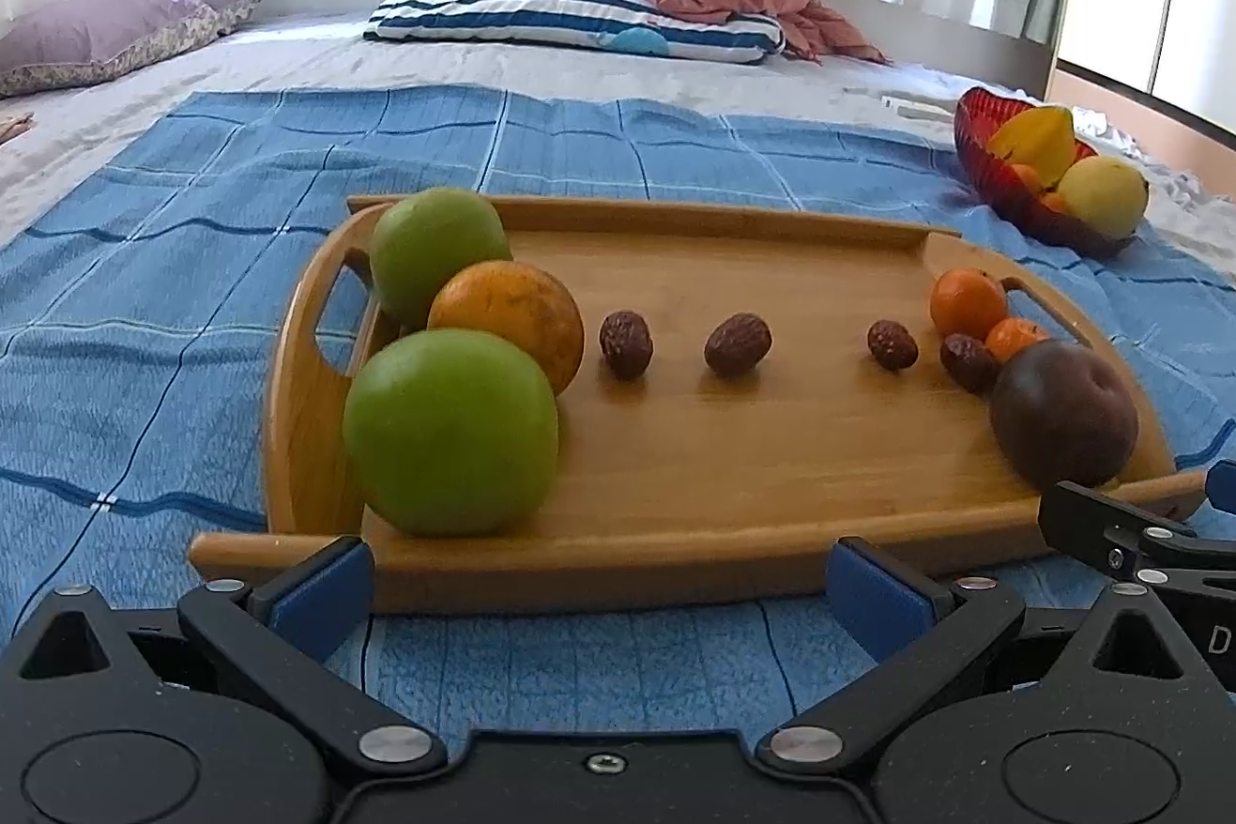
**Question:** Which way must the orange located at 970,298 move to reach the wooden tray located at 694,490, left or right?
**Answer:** Left

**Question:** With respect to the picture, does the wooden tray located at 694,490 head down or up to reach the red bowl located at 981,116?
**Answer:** Up

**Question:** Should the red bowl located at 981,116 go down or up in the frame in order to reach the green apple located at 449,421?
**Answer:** Down

